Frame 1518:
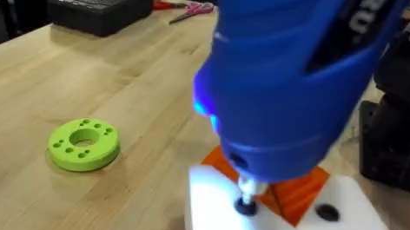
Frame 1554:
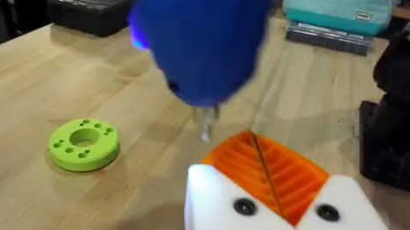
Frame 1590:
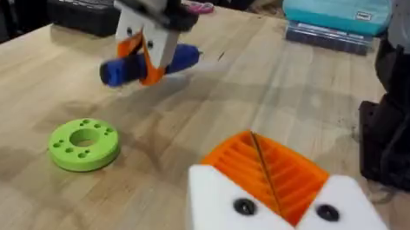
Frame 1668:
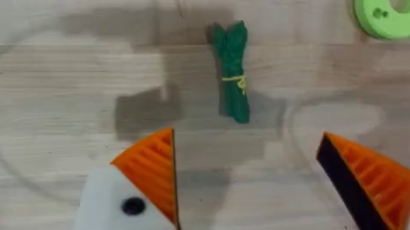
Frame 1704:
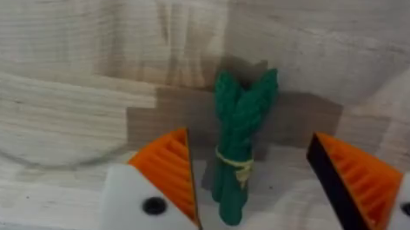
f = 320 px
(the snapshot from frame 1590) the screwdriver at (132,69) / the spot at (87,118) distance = 10 cm
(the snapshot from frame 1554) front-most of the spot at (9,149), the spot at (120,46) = The spot at (9,149)
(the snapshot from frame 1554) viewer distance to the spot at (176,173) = 39 cm
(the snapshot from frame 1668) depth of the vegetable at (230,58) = 32 cm
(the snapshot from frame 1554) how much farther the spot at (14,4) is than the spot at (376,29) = 165 cm
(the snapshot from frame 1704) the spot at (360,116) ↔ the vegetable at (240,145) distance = 8 cm
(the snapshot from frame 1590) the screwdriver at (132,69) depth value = 44 cm
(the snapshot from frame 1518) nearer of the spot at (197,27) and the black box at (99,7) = The black box at (99,7)
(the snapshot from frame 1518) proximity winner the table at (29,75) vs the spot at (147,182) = The spot at (147,182)
